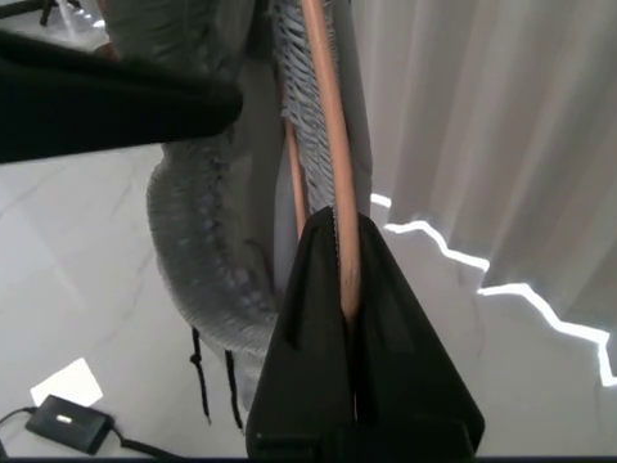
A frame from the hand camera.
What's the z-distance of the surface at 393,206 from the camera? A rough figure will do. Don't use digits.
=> one hundred fifty-eight centimetres
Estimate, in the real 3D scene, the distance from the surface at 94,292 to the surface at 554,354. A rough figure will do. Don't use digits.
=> one hundred fifty-two centimetres
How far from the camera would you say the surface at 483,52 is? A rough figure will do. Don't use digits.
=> one hundred seven centimetres
